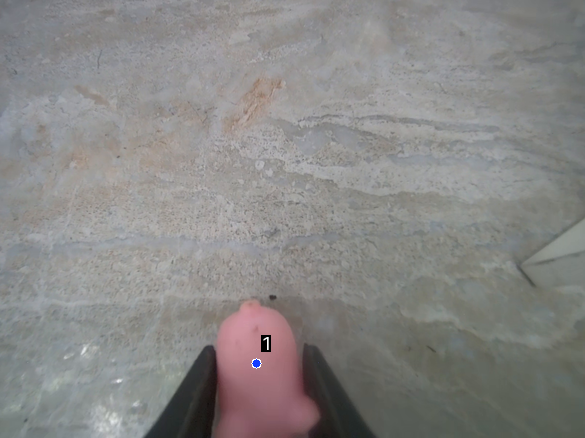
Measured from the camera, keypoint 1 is 79 millimetres away.
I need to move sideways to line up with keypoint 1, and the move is 3 millimetres to the left.
